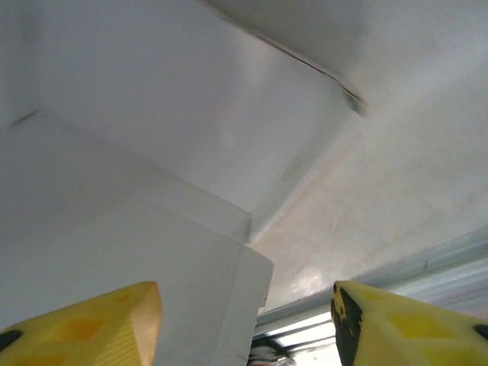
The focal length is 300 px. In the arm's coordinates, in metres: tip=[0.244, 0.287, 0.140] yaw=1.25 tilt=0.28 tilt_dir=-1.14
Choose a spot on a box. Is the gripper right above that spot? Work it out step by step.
Box: at (114, 228)
Spot straight below the gripper: (285, 118)
Offset right in the picture ≈ -0.105 m
Offset up in the picture ≈ -0.061 m
Picture right, in the arm's axes = (cos(yaw), sin(yaw)) = (cos(1.25), sin(1.25)) = (0.315, 0.949)
Picture up, in the arm's axes = (-sin(yaw), cos(yaw)) = (-0.949, 0.315)
Move = offset right * picture right + offset up * picture up = -0.105 * (0.315, 0.949) + (-0.061) * (-0.949, 0.315) = (0.025, -0.119) m
New position = tip + move = (0.244, 0.287) + (0.025, -0.119) = (0.269, 0.168) m
Distance to move = sqrt(0.025^2 + (-0.119)^2) = 0.122 m
Lined up (within 0.02 m)? 0.122 >= 0.02, so no
